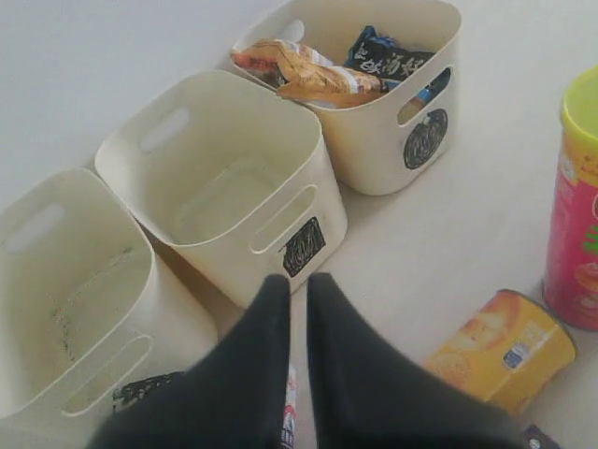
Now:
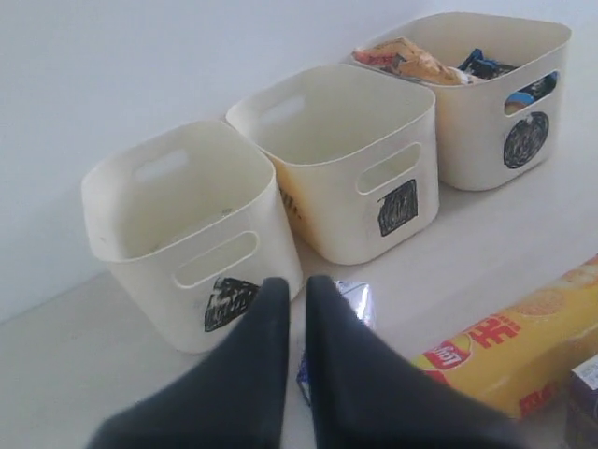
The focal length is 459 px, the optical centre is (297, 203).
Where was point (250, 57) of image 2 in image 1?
[109, 83]
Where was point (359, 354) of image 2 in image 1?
on the gripper
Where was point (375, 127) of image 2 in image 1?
[270, 138]
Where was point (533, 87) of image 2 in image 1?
[425, 92]
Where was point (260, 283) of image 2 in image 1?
[169, 367]
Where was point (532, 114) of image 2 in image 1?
[428, 115]
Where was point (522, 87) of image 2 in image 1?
[413, 96]
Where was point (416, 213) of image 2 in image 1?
[323, 243]
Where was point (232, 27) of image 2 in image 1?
[74, 55]
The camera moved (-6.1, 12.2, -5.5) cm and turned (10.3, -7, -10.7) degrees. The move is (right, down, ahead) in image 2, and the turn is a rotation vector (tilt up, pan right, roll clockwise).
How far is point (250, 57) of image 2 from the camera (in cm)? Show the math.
Same point in image 1: (109, 83)
Lens distortion: small
Corrected for the turn = (109, 83) rotated by (-10.3, 7, 10.7) degrees = (193, 145)
Shift in y = 145 − 57 = 88 px
Pixels from centre = 145 − 203 = -58 px
Depth = (focal length × move down − pixels from centre × move ahead) ÷ shift = (459 × 12.2 − (-58) × (-5.5)) ÷ 88 = (5599.8 − 319) ÷ 88 = 5280.8 ÷ 88 = 60.0 cm
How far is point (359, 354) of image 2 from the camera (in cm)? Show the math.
Same point in image 1: it moves with the camera, so can't triangulate
Depth by eye ≈ 7.7 cm
